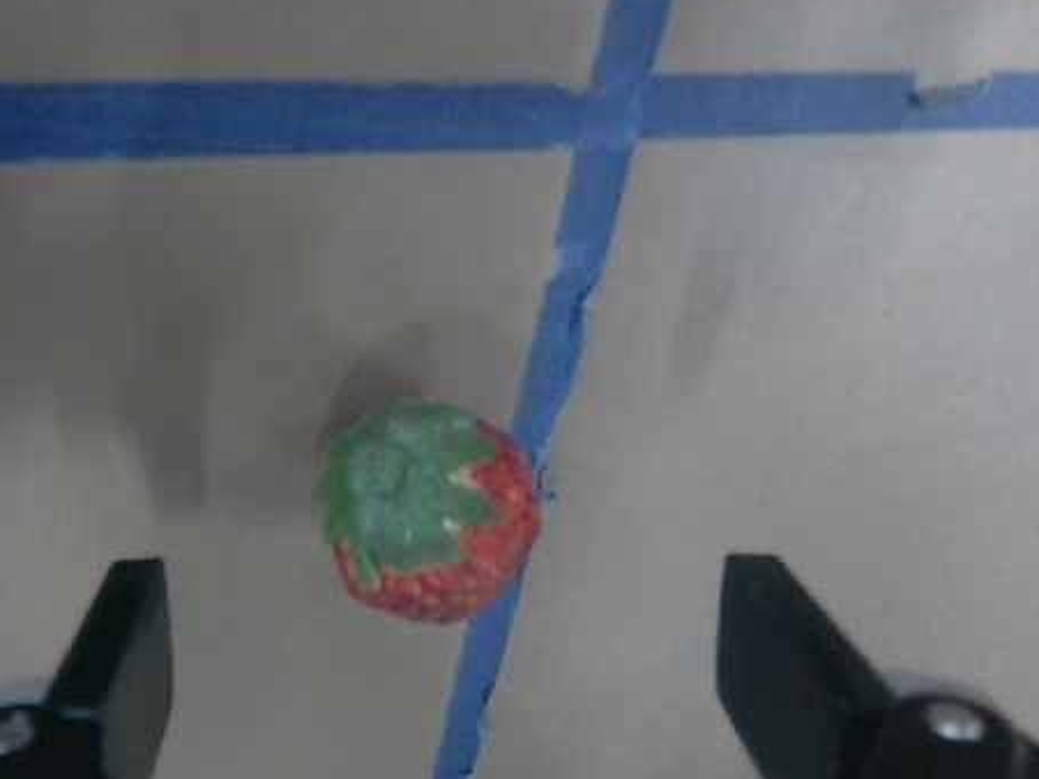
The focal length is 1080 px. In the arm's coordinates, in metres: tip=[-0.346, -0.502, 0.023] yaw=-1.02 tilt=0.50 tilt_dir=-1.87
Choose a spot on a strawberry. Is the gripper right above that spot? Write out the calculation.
Strawberry: pixel (427, 492)
Where the gripper would land: (443, 599)
Error right in the picture ≈ -0.003 m
Error up in the picture ≈ 0.023 m
Picture right, in the arm's axes = (cos(yaw), sin(yaw)) = (cos(-1.02), sin(-1.02)) = (0.523, -0.852)
Picture up, in the arm's axes = (-sin(yaw), cos(yaw)) = (0.852, 0.523)
Move = error right × picture right + error up × picture up = -0.003 × (0.523, -0.852) + 0.023 × (0.852, 0.523) = (0.018, 0.015) m
Goal = tip + move = (-0.346, -0.502) + (0.018, 0.015) = (-0.328, -0.487) m
Length of the move = √(0.018² + 0.015²) = 0.023 m
Lined up (within 0.02 m)? 0.023 ≥ 0.02, so no
